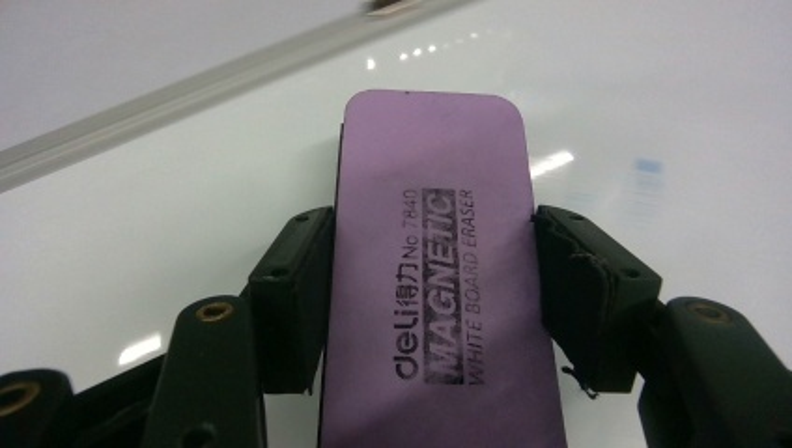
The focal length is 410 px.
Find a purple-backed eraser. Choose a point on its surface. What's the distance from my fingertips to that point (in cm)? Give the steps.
Where the fingertips would meet: at (432, 247), depth ~ 11.2 cm
Purple-backed eraser: at (441, 379), depth ~ 7.6 cm
Forward = object depth - fingertip depth = 7.6 - 11.2 = -3.6 cm
Right of the fingertips ~ -0.2 cm
Down from the fingertips ~ 2.3 cm
Total distance = sqrt(forward**2 + right**2 + down**2) = sqrt((-3.6)**2 + (-0.2)**2 + 2.3**2) = 4.3 cm
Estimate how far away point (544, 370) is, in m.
0.078
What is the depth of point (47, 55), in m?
0.180
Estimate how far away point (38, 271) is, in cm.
12.9
